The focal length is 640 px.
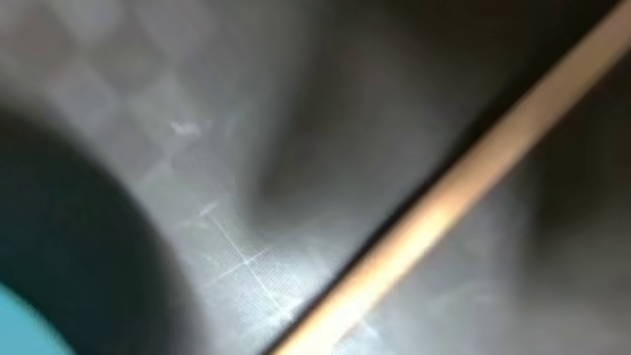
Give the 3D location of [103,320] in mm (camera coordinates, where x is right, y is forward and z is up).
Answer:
(-47, 138, -32)

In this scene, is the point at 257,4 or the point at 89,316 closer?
the point at 257,4

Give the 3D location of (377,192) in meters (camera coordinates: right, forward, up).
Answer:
(0.011, 0.118, -0.003)

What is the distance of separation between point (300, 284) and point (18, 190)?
0.062m

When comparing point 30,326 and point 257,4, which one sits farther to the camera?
point 30,326

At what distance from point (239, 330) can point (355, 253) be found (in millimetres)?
31

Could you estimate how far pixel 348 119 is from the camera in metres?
0.114

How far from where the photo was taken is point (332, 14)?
0.358 ft

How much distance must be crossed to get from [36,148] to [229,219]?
0.138 ft

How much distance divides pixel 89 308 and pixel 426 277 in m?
0.074

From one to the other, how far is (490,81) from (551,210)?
25 mm

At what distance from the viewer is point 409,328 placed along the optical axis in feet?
0.411

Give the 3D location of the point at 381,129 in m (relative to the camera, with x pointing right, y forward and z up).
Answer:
(0.011, 0.114, 0.008)

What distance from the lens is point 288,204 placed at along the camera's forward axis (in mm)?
122

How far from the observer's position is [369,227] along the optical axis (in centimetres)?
12.0

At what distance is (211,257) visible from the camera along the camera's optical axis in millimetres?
128

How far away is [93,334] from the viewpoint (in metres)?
0.140

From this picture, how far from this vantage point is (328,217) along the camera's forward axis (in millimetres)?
121

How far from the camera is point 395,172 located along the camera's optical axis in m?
0.116

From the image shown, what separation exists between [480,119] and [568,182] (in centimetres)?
1.9

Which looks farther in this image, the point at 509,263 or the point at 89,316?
the point at 89,316
